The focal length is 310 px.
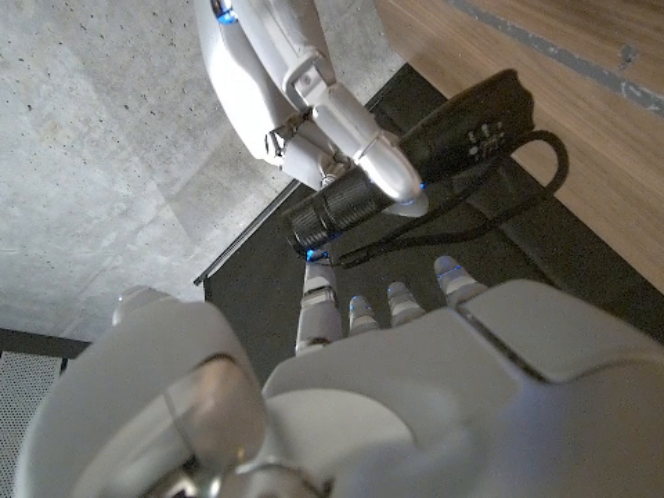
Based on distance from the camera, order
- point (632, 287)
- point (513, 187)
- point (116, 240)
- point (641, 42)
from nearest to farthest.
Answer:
point (641, 42) < point (632, 287) < point (513, 187) < point (116, 240)

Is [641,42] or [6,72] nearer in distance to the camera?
[641,42]

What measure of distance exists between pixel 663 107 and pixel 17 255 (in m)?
1.344

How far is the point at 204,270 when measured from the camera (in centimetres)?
117.5

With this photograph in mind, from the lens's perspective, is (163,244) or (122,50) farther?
(163,244)

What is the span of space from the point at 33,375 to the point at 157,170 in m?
0.872

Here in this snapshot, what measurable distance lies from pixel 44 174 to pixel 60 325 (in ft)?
2.196

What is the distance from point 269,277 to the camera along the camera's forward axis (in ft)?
2.828

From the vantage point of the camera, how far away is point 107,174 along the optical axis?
2.615 feet

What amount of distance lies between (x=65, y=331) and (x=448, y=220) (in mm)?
1431

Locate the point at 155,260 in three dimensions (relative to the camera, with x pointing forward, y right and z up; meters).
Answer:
(1.059, -0.634, -0.039)

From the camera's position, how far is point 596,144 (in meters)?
0.356

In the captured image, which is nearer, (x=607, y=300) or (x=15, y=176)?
(x=607, y=300)

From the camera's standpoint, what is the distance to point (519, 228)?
54.2 centimetres

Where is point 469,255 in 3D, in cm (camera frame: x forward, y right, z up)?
(57.1, 24.4, -1.1)

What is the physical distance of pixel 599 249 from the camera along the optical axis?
470mm

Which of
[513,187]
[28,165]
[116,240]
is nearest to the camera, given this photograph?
[513,187]

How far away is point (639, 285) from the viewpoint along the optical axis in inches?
16.98

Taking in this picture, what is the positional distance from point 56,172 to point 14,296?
1.717ft

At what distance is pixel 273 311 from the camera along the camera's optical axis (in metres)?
0.799

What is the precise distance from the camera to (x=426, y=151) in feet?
0.590

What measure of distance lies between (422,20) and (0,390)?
153.0 centimetres

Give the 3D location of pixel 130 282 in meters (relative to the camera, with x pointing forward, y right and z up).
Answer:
(1.094, -0.751, -0.116)
